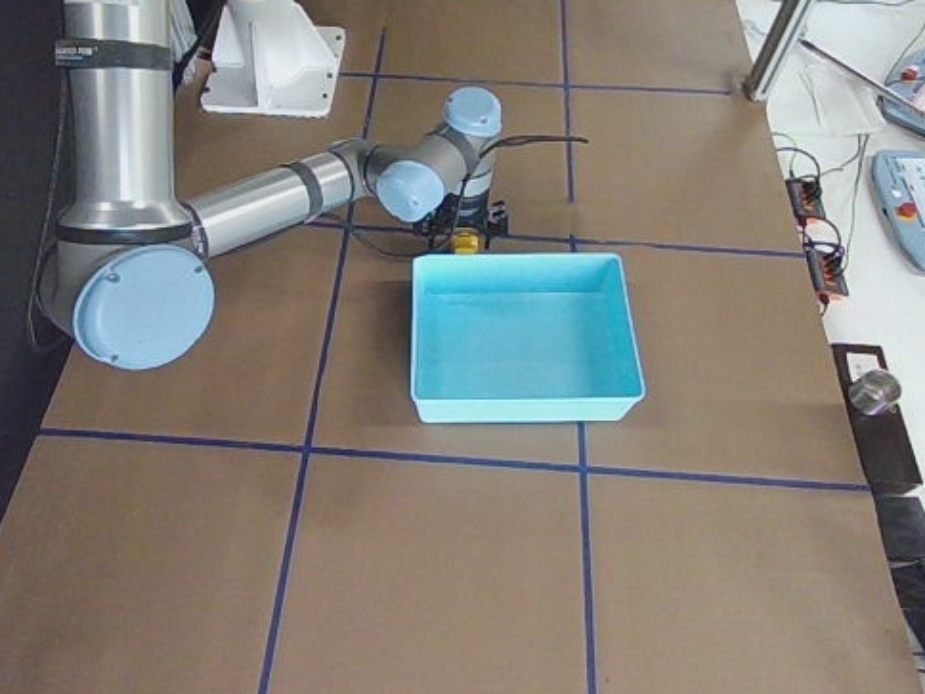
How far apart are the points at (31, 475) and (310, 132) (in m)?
0.75
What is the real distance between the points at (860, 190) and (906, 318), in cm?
30.1
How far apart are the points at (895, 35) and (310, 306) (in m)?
1.57
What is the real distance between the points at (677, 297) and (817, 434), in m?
0.29
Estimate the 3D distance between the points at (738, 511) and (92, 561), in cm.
87.7
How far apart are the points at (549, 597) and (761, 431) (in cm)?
40.1
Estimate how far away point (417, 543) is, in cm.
95.0
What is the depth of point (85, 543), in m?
0.95
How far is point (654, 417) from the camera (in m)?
1.05
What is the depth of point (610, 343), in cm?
111.0
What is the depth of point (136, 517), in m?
0.97
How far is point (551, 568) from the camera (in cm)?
93.2
